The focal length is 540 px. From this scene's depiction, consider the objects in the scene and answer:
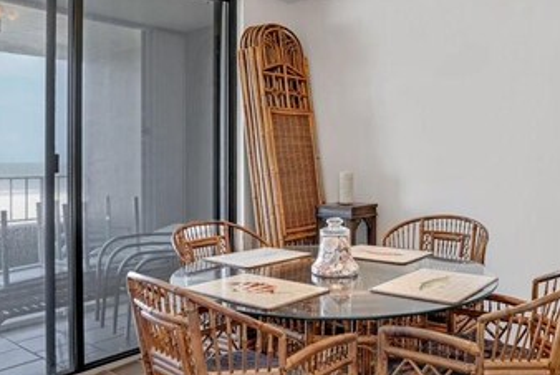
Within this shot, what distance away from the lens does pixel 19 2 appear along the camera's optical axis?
121 inches

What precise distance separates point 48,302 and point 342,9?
2.90 metres

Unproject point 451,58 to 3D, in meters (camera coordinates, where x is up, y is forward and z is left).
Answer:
(0.87, 3.53, -1.16)

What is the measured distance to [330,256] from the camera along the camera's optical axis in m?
2.30

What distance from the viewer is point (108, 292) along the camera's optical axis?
351 centimetres

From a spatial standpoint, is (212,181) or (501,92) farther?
(212,181)

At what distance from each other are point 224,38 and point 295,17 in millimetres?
686

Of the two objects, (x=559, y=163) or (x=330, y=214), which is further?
(x=330, y=214)

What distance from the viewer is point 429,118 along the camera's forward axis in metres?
3.66

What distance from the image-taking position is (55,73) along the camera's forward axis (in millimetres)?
3202

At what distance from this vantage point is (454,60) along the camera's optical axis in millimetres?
3518

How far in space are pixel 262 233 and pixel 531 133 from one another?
1956 mm

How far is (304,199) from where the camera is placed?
4.11 meters

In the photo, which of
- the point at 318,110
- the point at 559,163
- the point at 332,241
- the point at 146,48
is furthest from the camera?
the point at 318,110

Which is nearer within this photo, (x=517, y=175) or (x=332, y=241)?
(x=332, y=241)

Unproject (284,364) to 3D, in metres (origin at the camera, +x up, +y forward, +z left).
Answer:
(-0.48, 1.49, -0.01)

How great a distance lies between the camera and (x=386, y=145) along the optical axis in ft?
12.9

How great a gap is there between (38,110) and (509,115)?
2817 millimetres

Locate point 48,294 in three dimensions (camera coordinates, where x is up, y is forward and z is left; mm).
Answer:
(-612, 3245, 1331)

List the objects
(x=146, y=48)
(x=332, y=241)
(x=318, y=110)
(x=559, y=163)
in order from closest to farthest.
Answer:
(x=332, y=241), (x=559, y=163), (x=146, y=48), (x=318, y=110)

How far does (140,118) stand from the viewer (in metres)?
3.62

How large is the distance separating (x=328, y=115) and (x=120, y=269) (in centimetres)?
194

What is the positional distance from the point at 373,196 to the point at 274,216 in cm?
77
